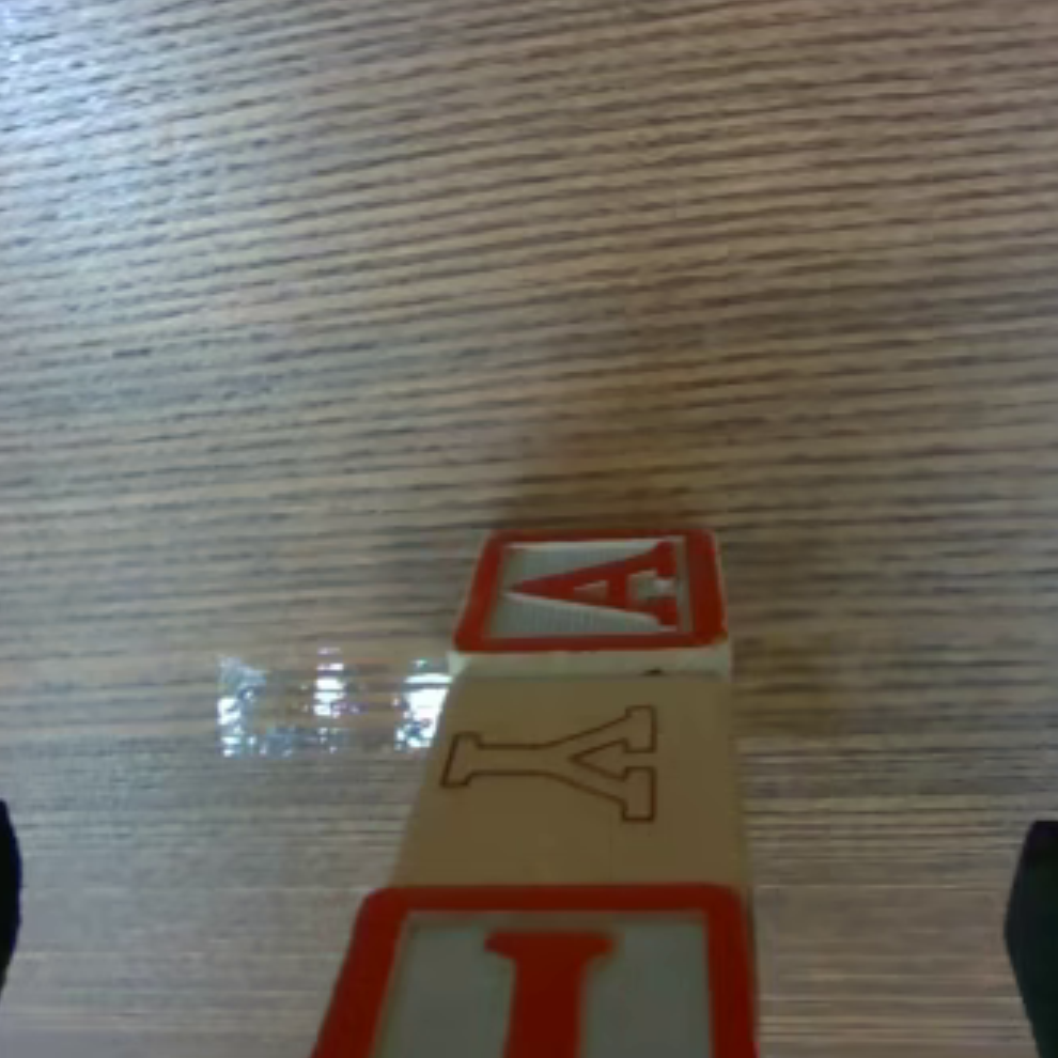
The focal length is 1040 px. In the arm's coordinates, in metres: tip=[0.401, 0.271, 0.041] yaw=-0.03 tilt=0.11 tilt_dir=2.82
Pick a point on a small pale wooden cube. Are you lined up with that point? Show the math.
Small pale wooden cube: pixel (581, 793)
Where the gripper would land: (552, 599)
Gap right in the image ≈ 0.007 m
Gap up in the image ≈ 0.008 m (measured in the arm's xy plane; from this camera angle, the point appears below the landing spot)
Image right, in the arm's axes = (cos(yaw), sin(yaw)) = (cos(-0.03), sin(-0.03)) = (1.000, -0.030)
Image up, in the arm's axes = (-sin(yaw), cos(yaw)) = (0.030, 1.000)
Move = gap right · image right + gap up · image up = 0.007 · (1.000, -0.030) + 0.008 · (0.030, 1.000) = (0.007, 0.008) m
Goal = tip + move = (0.401, 0.271) + (0.007, 0.008) = (0.408, 0.279) m
Length of the move = √(0.007² + 0.008²) = 0.011 m
Lined up (within 0.02 m)? 0.011 < 0.02, so yes
